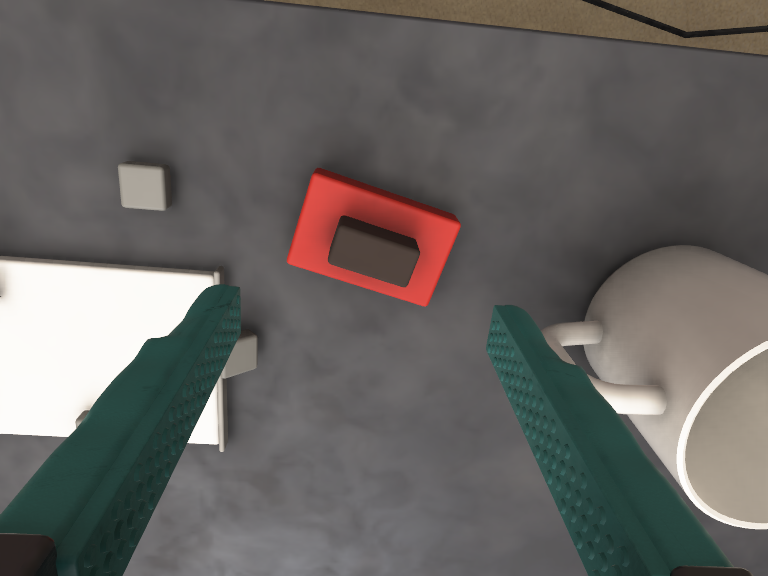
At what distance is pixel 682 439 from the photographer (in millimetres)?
182

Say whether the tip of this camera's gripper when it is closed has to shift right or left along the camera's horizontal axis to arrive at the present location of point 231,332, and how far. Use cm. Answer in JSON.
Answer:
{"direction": "left", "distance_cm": 4.0}

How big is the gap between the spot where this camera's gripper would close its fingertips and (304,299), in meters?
0.099

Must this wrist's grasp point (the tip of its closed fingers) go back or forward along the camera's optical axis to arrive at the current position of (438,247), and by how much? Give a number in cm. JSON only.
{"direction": "forward", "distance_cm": 6.6}

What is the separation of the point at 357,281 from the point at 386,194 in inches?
1.65

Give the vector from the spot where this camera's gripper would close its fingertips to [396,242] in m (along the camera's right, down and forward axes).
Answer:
(0.011, -0.029, 0.045)

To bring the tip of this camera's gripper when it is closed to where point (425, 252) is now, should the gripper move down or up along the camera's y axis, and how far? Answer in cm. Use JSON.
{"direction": "up", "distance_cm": 2.6}

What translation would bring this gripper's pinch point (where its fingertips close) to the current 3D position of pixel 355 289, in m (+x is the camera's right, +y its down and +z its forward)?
(-0.009, -0.009, 0.091)

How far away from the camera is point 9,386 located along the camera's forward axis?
264 millimetres

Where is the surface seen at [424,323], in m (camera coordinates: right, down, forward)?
(0.021, 0.019, 0.268)

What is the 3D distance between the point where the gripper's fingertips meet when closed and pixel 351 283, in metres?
0.073

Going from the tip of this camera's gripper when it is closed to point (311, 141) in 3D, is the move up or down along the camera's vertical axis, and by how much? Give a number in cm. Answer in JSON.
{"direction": "up", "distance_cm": 7.6}

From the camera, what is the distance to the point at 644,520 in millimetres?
84

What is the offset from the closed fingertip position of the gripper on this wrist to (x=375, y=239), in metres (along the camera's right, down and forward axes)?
(0.002, -0.030, 0.043)

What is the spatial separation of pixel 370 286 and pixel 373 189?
0.146 feet

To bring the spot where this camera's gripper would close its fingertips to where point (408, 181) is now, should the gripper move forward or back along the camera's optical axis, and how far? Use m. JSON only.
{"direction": "forward", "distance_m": 0.072}

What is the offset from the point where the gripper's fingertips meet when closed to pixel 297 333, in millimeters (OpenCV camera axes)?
(-40, 14, 99)

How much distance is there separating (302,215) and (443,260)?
6.7 cm

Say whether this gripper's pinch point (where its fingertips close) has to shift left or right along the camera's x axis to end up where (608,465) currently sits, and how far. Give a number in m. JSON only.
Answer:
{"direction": "right", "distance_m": 0.048}

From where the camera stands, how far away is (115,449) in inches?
3.47
